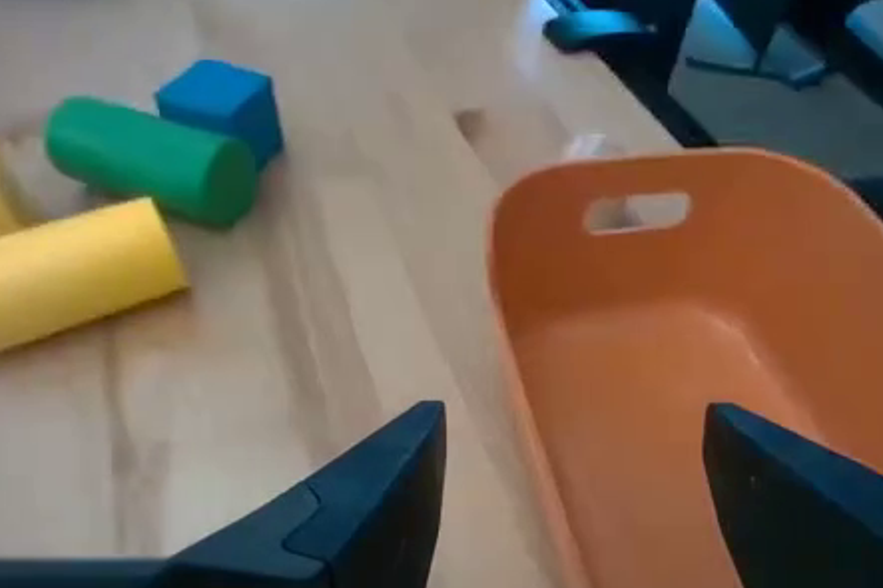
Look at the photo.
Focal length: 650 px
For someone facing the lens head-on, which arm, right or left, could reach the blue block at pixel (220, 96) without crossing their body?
Right.
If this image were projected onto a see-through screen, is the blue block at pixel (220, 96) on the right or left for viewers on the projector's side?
Left.
